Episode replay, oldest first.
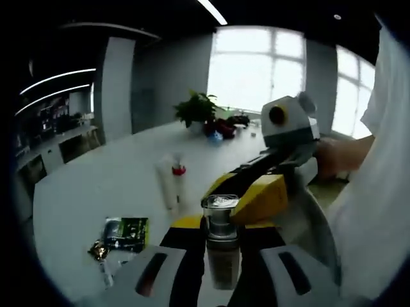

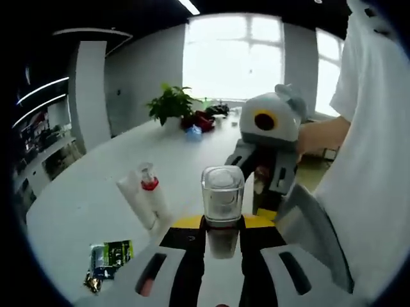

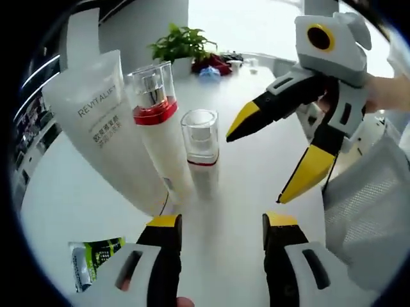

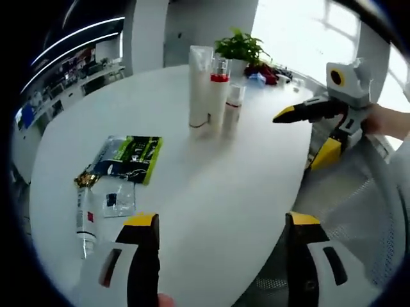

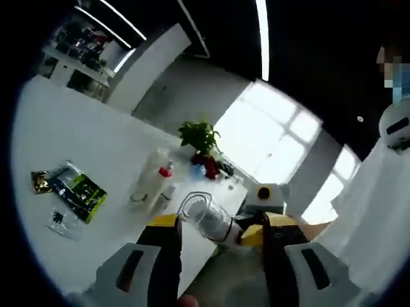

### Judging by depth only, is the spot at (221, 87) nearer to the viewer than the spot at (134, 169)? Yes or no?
no

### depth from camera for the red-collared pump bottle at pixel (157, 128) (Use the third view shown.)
~0.102 m

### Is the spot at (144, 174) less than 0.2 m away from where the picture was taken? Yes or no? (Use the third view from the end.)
yes

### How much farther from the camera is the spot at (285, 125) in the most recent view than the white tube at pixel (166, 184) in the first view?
1.952 m

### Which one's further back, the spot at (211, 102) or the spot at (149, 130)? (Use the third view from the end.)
the spot at (211, 102)

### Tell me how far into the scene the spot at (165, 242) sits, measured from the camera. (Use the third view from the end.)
~0.070 m

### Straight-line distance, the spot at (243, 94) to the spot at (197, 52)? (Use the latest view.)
~1.821 m

